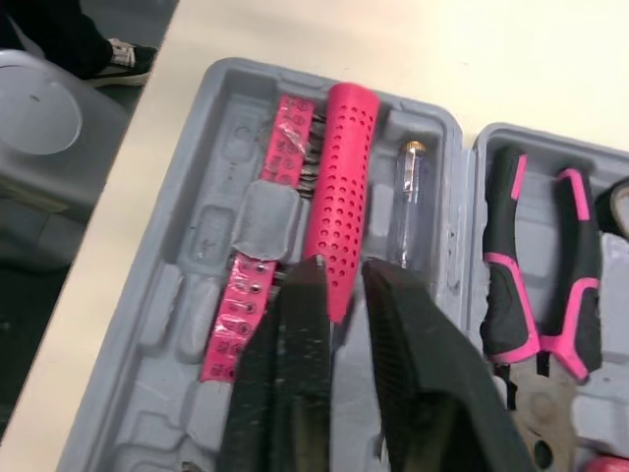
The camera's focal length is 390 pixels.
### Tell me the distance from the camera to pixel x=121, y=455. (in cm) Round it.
13 centimetres

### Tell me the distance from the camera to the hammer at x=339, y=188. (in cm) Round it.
15 centimetres

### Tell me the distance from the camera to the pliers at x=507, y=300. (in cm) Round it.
15 centimetres

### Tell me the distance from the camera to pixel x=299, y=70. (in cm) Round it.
19 centimetres

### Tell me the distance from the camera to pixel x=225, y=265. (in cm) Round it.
15 centimetres

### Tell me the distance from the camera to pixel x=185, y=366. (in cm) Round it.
13 centimetres

